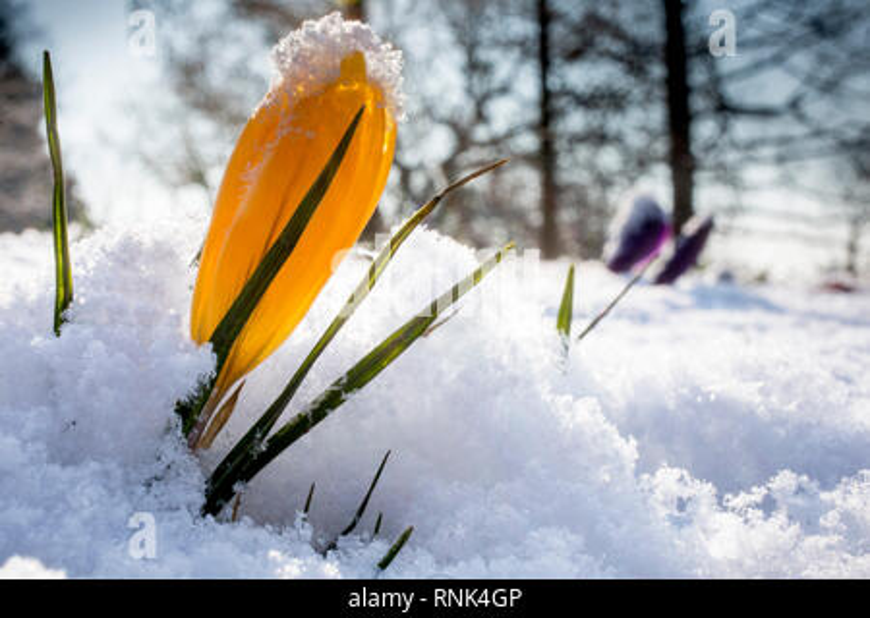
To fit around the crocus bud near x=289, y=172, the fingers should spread 2 cm.
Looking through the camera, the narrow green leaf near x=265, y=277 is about 11 cm away.
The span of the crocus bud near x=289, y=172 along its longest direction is 5 cm.
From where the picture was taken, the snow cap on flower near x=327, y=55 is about 11 cm away.
